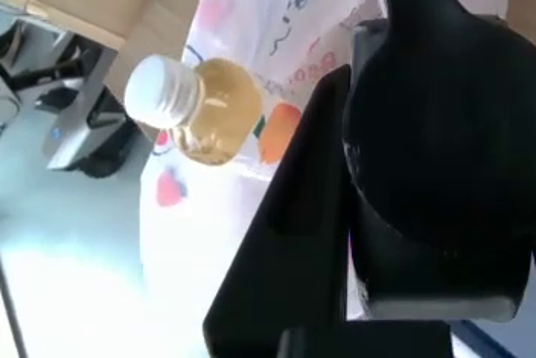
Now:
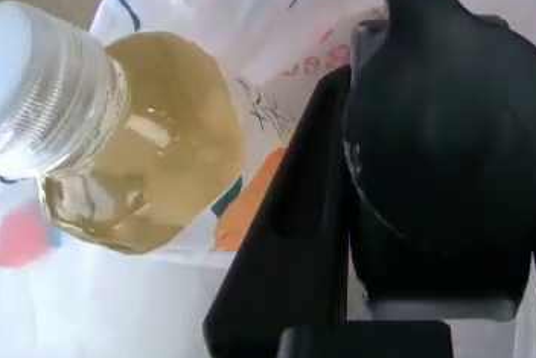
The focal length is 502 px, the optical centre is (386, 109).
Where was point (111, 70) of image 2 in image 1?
[197, 79]
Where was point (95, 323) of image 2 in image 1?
[215, 238]
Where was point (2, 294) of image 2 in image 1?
[165, 224]
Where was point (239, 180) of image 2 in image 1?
[263, 118]
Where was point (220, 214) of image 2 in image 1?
[258, 135]
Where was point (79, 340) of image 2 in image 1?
[209, 248]
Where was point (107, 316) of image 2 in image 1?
[221, 233]
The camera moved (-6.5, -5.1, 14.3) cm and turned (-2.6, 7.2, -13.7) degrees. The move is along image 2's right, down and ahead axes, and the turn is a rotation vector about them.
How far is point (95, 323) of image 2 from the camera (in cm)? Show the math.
In image 1: (215, 238)
Lens distortion: small
Corrected for the turn = (215, 238) rotated by (2.6, -7.2, 13.7) degrees = (119, 167)
Disparity in y = 167 − 323 = -156 px
Pixels from centre = 167 − 109 = 58 px
Depth = (focal length × move down − pixels from centre × move ahead) ÷ disparity = (502 × (-5.1) − 58 × 14.3) ÷ (-156) = (-2560.2 − 829.4) ÷ (-156) = -3389.6 ÷ (-156) = 21.7 cm
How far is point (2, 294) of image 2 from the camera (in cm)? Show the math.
In image 1: (165, 224)
Lens distortion: small
Corrected for the turn = (165, 224) rotated by (2.6, -7.2, 13.7) degrees = (67, 141)
Disparity in y = 141 − 294 = -153 px
Pixels from centre = 141 − 109 = 32 px
Depth = (focal length × move down − pixels from centre × move ahead) ÷ disparity = (502 × (-5.1) − 32 × 14.3) ÷ (-153) = (-2560.2 − 457.6) ÷ (-153) = -3017.8 ÷ (-153) = 19.7 cm
